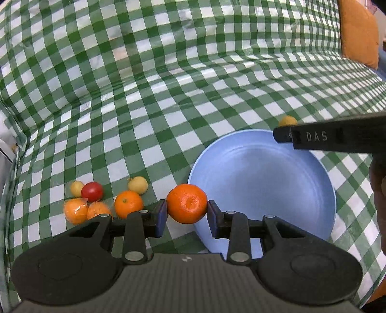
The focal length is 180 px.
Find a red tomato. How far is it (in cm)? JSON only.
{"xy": [92, 191], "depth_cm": 22.4}
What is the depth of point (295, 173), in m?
0.227
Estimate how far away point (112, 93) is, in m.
0.391
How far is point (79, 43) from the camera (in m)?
0.292
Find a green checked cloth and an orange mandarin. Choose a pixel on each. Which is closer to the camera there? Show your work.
Green checked cloth: pixel (169, 96), depth ~ 36.1 cm
Orange mandarin: pixel (187, 203), depth ~ 13.4 cm
Depths: 13.4 < 36.1
Answer: orange mandarin
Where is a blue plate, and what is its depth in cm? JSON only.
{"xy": [265, 183], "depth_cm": 22.8}
